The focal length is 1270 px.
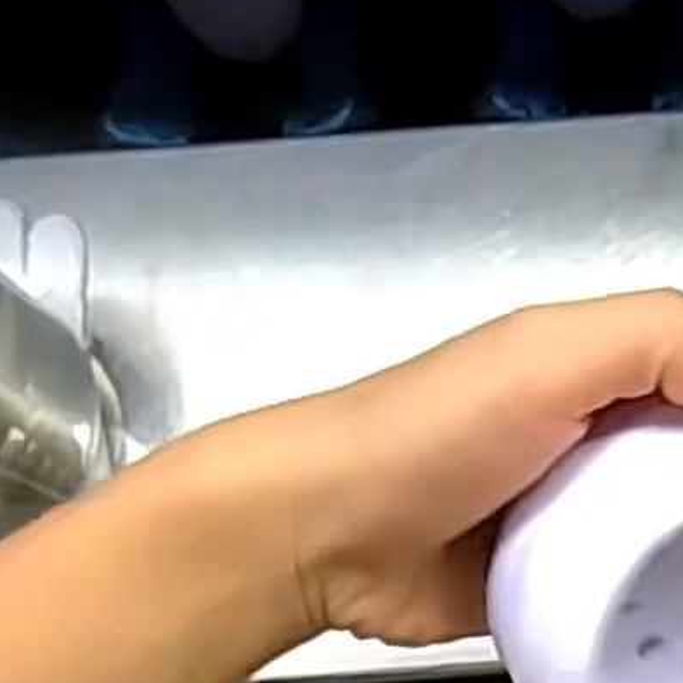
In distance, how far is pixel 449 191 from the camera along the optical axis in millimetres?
567

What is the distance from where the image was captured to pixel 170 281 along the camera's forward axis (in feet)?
1.89

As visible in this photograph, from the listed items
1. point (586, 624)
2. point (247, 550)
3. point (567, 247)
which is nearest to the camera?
point (586, 624)

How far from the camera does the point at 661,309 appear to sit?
0.738 feet

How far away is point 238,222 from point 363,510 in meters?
0.36

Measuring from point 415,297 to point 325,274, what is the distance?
43mm

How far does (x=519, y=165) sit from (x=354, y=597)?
0.34 metres

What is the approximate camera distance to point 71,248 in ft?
1.91

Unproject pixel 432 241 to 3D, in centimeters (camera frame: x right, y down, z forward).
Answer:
(4.0, -4.4, 55.9)

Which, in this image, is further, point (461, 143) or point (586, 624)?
point (461, 143)

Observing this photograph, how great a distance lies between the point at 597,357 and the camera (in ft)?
0.73

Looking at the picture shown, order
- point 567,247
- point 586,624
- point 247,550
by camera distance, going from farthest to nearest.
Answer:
point 567,247 > point 247,550 > point 586,624

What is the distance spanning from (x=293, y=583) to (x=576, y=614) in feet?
0.19

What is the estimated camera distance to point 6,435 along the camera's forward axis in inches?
19.05

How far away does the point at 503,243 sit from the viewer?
55.4 centimetres

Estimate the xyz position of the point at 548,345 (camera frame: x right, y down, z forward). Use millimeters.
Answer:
(37, 1, 225)

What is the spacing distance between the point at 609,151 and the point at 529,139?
0.121 feet

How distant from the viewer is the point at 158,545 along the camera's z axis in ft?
0.84

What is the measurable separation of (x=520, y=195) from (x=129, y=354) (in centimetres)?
18.4

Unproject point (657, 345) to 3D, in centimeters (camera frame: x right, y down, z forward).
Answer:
(5.6, 0.1, 22.3)

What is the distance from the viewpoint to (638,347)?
0.22 m

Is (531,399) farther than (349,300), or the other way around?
(349,300)

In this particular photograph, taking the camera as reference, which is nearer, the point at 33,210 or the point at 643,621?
the point at 643,621
